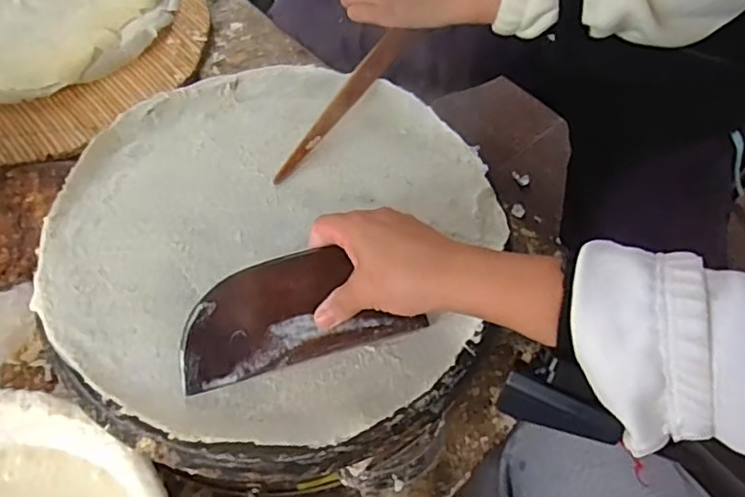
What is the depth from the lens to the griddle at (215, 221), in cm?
51.3
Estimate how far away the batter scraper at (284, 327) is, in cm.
43.4
